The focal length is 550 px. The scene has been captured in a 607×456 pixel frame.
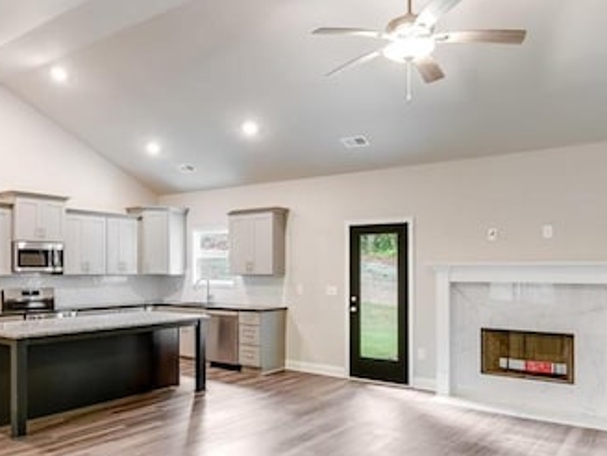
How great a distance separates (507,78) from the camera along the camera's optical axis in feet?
16.7

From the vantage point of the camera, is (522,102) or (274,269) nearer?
(522,102)

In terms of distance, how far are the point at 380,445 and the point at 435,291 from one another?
8.27 feet

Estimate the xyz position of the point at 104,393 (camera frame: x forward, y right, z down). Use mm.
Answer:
(5277, -2041, 1692)

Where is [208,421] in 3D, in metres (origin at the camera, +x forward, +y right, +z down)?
(4.90, -0.90, 1.80)

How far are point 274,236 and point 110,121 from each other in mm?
2702

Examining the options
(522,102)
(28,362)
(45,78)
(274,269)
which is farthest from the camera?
(274,269)

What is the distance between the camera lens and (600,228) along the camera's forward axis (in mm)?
5785

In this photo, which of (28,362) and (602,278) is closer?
(28,362)

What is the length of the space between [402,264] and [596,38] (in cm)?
320

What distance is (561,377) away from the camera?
19.3ft

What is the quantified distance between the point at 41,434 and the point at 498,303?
4.82m

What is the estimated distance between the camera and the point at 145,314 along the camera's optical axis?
6.02m

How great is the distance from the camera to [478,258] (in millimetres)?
6394

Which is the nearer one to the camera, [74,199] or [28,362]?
[28,362]

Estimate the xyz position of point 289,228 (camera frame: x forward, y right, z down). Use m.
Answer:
(7.82, -0.24, 0.03)

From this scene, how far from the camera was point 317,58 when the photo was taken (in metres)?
5.15

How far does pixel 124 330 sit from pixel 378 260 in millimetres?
3411

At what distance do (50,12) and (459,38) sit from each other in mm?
3107

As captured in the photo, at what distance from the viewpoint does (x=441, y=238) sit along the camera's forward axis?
21.8ft

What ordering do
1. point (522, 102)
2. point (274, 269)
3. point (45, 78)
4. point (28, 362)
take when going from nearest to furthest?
point (28, 362), point (522, 102), point (45, 78), point (274, 269)

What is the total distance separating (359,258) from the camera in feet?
23.7

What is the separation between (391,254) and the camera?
7.01m
